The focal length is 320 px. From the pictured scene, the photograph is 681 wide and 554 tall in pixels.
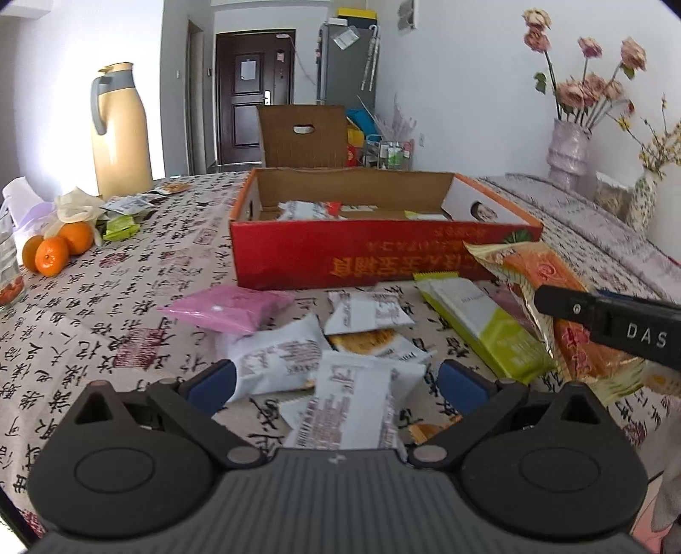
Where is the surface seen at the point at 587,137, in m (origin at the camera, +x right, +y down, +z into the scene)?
(0.697, -0.411, 0.614)

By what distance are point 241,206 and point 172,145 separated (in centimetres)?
294.3

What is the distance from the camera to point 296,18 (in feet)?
11.094

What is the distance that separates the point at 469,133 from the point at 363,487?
170.4 centimetres

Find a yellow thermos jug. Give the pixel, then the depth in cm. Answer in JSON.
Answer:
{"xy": [119, 132], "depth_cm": 48.7}

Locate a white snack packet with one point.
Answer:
(345,405)

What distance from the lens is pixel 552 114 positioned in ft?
2.727

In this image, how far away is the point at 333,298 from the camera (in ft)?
0.911

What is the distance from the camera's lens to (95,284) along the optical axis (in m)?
0.285

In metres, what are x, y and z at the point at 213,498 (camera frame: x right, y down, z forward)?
(-0.022, 0.038, 0.044)

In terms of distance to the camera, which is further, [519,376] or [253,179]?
[253,179]

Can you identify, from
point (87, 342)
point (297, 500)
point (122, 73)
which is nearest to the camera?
point (297, 500)

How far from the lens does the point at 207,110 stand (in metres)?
3.595

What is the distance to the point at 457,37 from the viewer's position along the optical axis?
126.8 centimetres

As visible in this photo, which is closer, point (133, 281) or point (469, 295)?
point (469, 295)

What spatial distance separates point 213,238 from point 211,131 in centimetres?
437.6

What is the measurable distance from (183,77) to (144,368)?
3.571 metres

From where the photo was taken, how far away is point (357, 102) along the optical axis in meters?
2.791

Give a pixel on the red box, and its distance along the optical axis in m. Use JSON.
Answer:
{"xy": [375, 260], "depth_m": 0.288}

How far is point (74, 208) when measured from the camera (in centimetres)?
33.9
